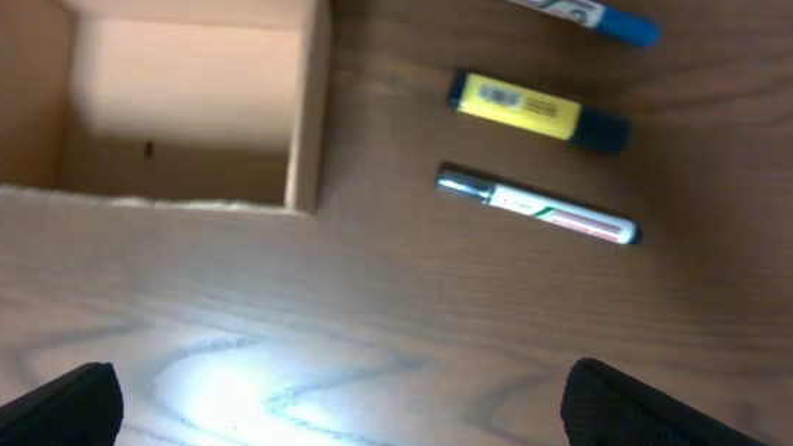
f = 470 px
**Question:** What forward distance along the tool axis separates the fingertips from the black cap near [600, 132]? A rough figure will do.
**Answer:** 9 in

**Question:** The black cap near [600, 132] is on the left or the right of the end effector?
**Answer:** Right

